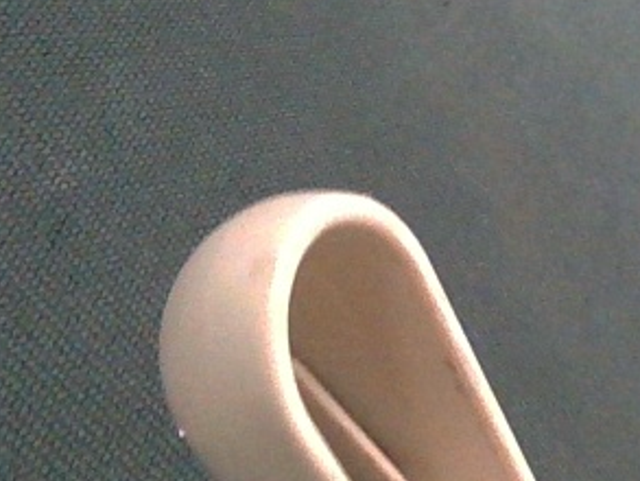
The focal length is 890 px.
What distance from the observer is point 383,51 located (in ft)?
0.928

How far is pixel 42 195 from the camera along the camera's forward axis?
0.180 metres

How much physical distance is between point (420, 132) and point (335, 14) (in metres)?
0.043

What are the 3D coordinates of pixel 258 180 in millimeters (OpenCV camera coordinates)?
(-14, -14, 220)

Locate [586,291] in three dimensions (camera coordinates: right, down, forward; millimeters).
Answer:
(95, 18, 304)

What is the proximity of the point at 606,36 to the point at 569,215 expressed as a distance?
14.5 cm

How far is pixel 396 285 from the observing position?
89 millimetres

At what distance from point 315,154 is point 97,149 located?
0.064 m

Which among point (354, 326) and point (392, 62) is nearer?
point (354, 326)

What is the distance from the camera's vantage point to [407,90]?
283 mm

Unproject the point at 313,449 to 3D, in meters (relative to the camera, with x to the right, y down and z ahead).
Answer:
(-0.001, 0.018, 0.075)

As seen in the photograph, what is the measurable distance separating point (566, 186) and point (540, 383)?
0.320 feet

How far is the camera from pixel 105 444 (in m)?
0.165

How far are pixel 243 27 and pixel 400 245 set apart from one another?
166 millimetres

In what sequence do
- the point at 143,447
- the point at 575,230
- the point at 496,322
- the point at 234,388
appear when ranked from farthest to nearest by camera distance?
1. the point at 575,230
2. the point at 496,322
3. the point at 143,447
4. the point at 234,388

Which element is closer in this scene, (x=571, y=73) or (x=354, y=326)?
(x=354, y=326)

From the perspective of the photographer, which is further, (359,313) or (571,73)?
(571,73)

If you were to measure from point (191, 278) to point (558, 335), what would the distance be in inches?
8.62

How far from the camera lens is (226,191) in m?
0.211

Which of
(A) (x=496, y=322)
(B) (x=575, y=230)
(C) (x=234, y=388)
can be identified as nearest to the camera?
(C) (x=234, y=388)

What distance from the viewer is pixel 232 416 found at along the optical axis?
7.6cm

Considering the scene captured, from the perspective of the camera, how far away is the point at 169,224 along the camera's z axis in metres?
0.196

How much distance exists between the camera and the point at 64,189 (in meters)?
0.183
